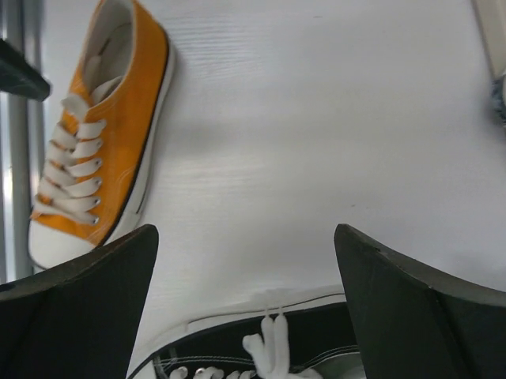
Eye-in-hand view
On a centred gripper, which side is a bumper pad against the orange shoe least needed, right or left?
Right
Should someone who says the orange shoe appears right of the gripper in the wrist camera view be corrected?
Yes
